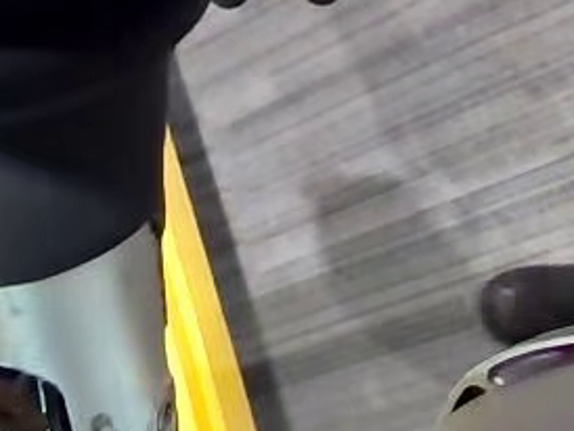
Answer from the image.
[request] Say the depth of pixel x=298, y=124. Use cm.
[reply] about 65.0 cm
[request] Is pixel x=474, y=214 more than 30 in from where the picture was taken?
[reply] no
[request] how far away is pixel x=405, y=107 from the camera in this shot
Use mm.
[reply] about 619 mm
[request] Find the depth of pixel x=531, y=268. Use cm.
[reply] about 58.4 cm
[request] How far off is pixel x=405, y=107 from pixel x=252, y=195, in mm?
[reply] about 177 mm
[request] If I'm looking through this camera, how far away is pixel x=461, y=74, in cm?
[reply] about 60.5 cm
